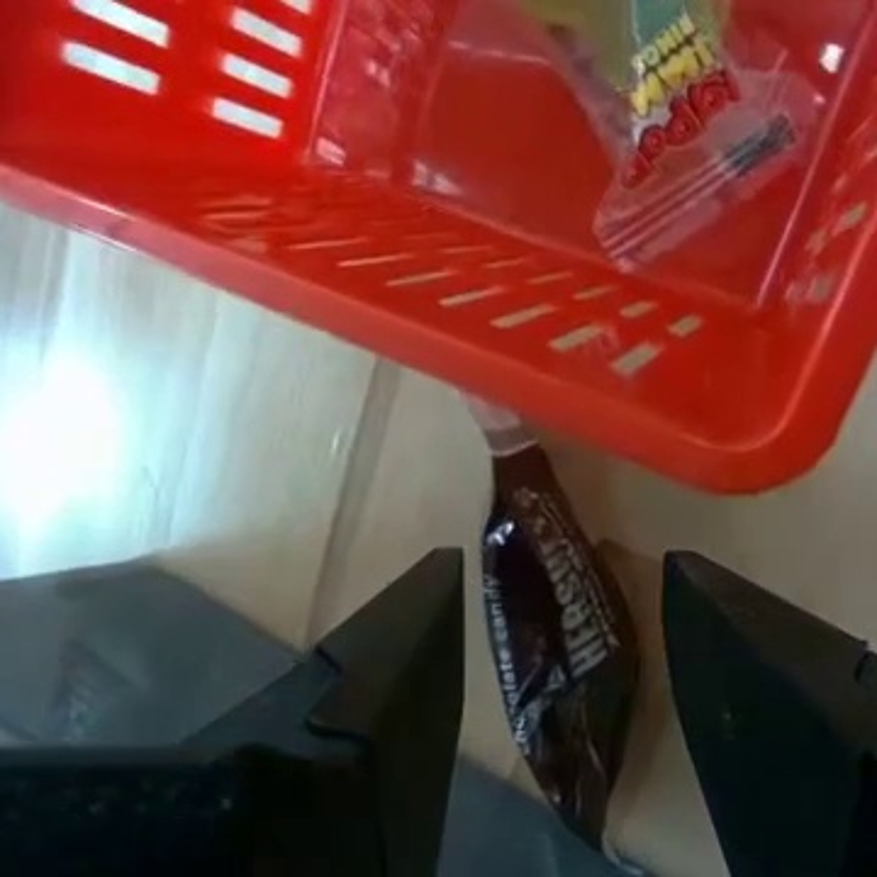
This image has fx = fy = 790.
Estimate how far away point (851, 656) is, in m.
0.073
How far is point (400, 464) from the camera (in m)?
0.145
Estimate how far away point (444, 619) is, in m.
0.083
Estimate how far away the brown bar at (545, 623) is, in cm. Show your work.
True size ≈ 2.2 cm
Opposite edges: (488, 635), (624, 608)
Apparent size = √((624 - 488)² + (635 - 608)²) = 139 px
Depth = focal length × true size / apparent size = 790 × 2.2 / 139 = 12.5 cm
